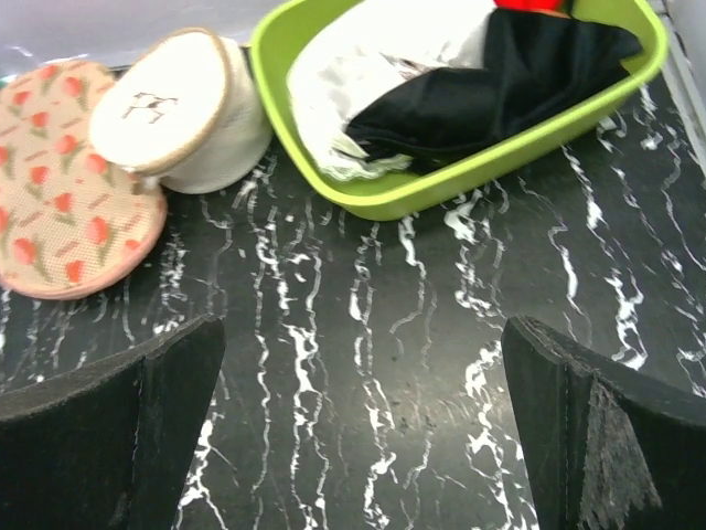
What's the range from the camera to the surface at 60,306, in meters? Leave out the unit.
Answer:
0.509
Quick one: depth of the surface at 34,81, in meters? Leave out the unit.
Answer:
0.575
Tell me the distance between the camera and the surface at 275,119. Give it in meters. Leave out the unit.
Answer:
0.446
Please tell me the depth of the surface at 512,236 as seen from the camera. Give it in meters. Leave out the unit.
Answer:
0.441
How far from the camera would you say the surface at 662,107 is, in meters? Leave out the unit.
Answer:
0.462
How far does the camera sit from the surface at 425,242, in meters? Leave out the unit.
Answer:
0.456
